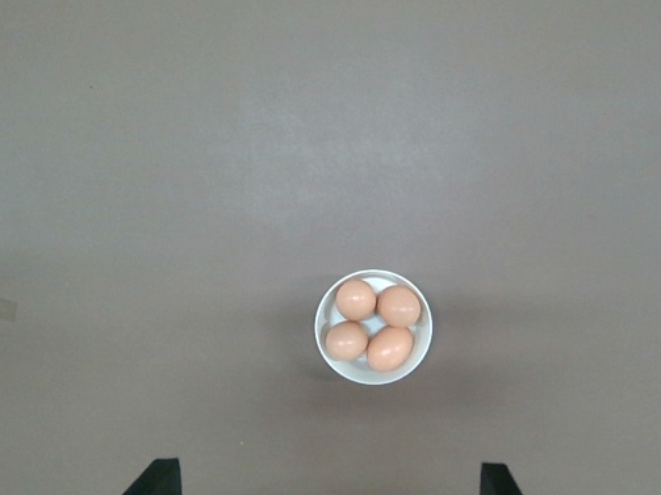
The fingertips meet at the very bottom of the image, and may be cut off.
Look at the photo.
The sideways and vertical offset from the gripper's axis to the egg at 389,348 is 1.4in right and 1.7in down.
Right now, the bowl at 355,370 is 14.5in from the gripper tips.
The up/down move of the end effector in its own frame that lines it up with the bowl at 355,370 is 2.7in down.
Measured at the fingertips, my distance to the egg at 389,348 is 13.9in.
